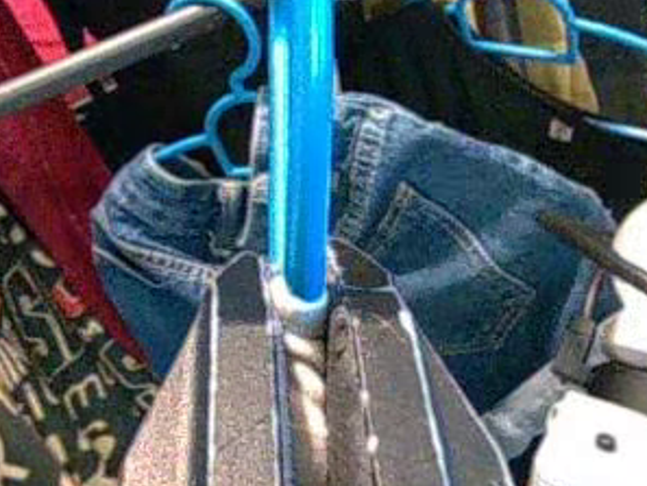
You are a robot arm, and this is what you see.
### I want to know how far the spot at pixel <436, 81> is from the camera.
59.0 cm

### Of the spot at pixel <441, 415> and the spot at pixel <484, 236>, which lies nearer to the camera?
the spot at pixel <441, 415>

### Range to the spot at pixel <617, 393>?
30.8 cm

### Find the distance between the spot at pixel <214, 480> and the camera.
7.1 cm

